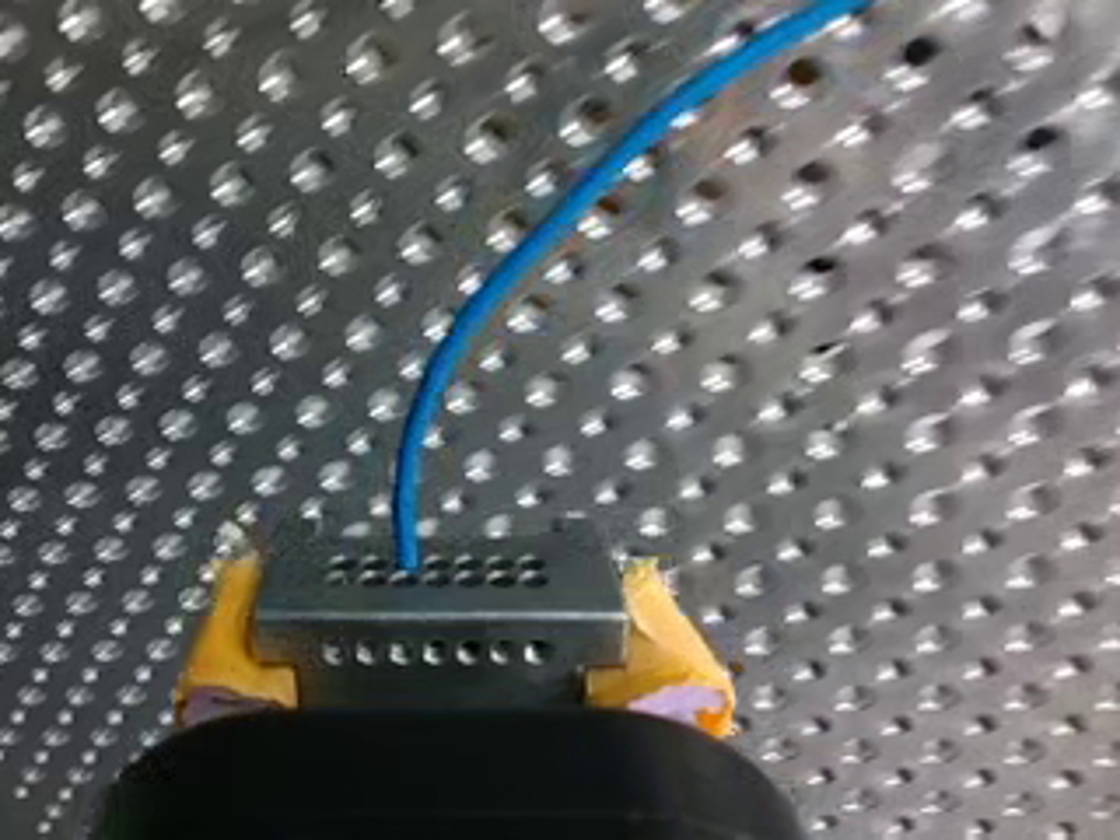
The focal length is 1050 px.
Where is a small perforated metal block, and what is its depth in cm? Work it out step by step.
Pixel: (477, 631)
Endpoints: (257, 614), (624, 614)
Size in the image = 624 - 257 = 367 px
Real size ~ 4.0 cm
Distance = focal length * real size / size in the image = 1050 * 4.0 / 367 = 11.4 cm
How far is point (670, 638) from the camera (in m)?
0.118
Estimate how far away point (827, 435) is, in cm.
23.5
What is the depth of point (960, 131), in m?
0.195
